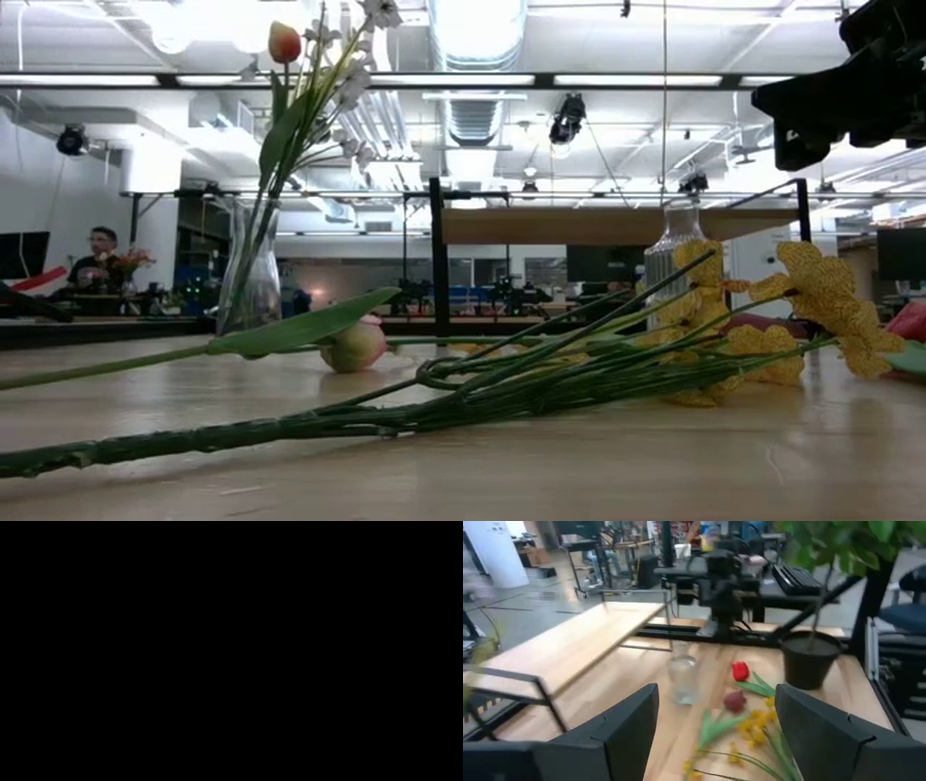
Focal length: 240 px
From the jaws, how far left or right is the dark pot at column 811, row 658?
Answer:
Seen from the wrist camera, the dark pot at column 811, row 658 is offset from the fingertips by 21.5 centimeters to the right.
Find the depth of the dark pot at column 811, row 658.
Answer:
The camera's distance to the dark pot at column 811, row 658 comes out to 45.6 centimeters.
